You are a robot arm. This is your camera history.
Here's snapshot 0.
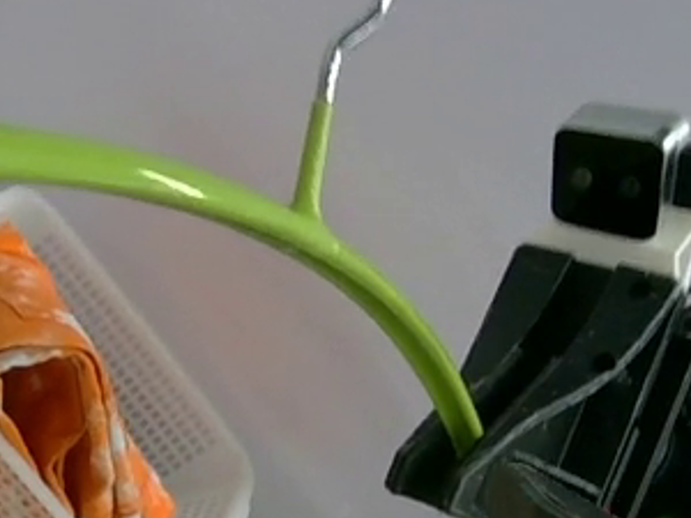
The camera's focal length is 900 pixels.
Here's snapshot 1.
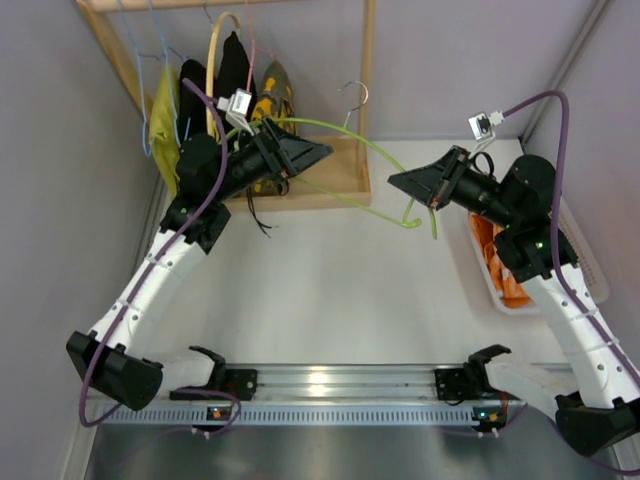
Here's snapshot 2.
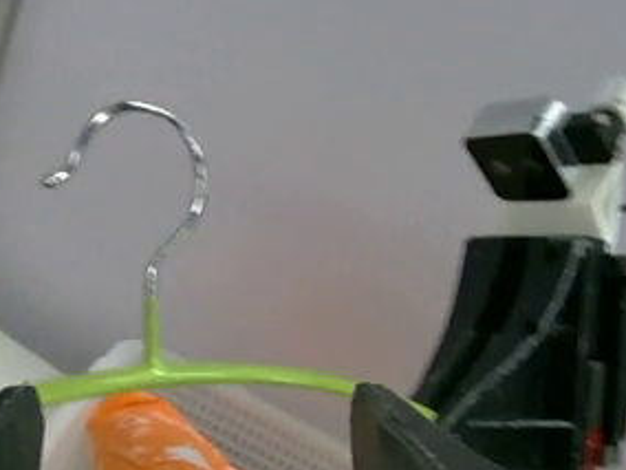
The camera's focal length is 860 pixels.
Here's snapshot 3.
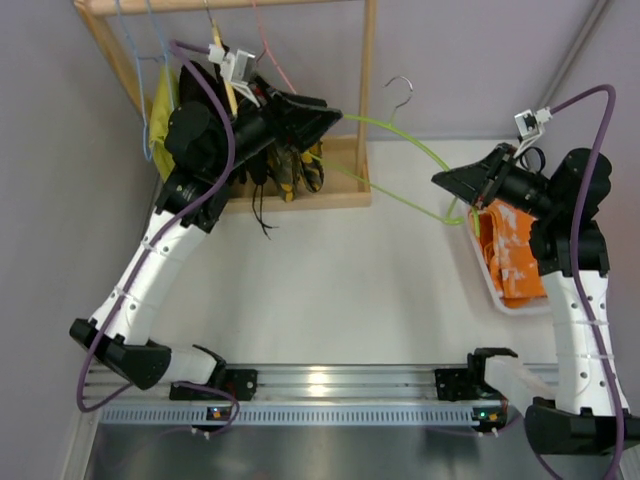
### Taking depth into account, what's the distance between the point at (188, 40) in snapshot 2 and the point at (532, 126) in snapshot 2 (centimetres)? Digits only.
48.8

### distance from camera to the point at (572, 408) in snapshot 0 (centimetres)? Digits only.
30.8

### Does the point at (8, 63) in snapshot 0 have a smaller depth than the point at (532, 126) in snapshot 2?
No

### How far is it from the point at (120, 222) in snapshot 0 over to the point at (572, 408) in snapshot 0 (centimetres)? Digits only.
60.5

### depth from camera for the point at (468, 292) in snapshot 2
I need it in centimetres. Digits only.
39.3

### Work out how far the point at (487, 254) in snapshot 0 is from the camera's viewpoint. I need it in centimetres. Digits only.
77.3

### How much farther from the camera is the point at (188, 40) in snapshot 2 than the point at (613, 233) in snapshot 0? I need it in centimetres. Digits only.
44.5

